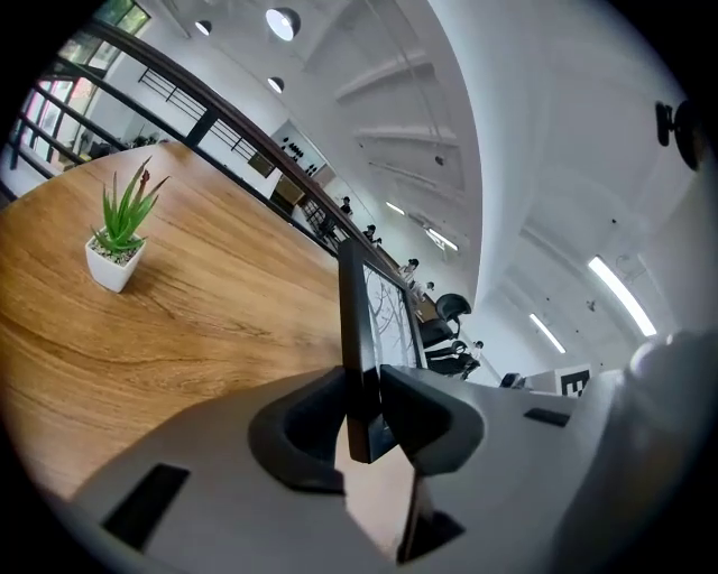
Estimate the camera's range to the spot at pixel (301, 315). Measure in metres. The camera is 0.348 metres from the spot at pixel (301, 315).
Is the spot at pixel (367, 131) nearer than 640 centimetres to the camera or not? yes
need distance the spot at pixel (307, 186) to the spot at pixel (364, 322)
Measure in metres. 0.849 metres or so.
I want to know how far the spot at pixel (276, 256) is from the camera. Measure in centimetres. The spot at pixel (276, 256) sits about 43.5 centimetres away.
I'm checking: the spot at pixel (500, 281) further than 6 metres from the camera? no
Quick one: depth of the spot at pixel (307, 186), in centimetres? About 74.0 centimetres.
